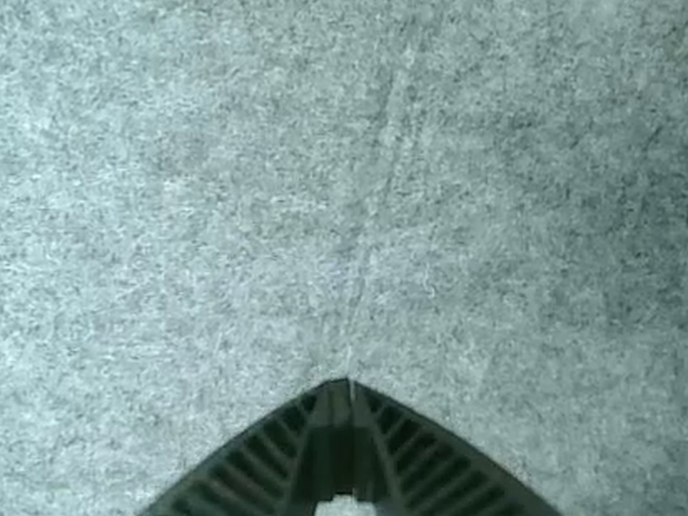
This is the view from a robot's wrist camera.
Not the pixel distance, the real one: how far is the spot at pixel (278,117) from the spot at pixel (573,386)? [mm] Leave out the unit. 125
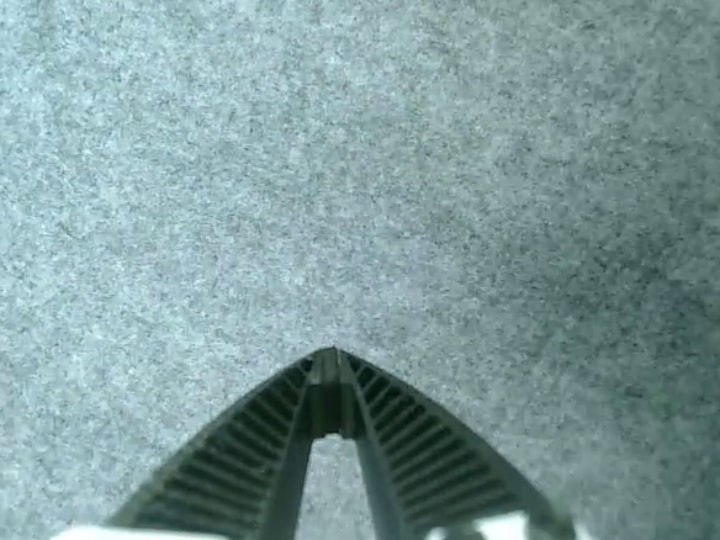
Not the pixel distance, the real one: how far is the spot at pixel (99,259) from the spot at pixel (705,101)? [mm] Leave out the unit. 278
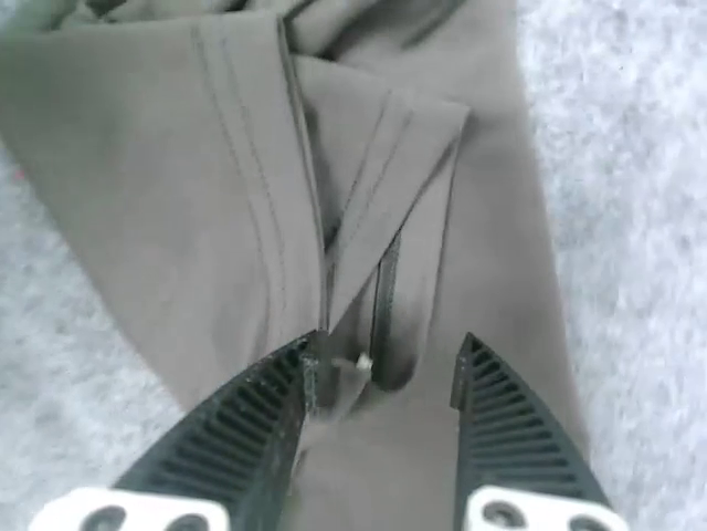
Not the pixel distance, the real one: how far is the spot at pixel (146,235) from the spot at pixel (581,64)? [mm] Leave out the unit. 140
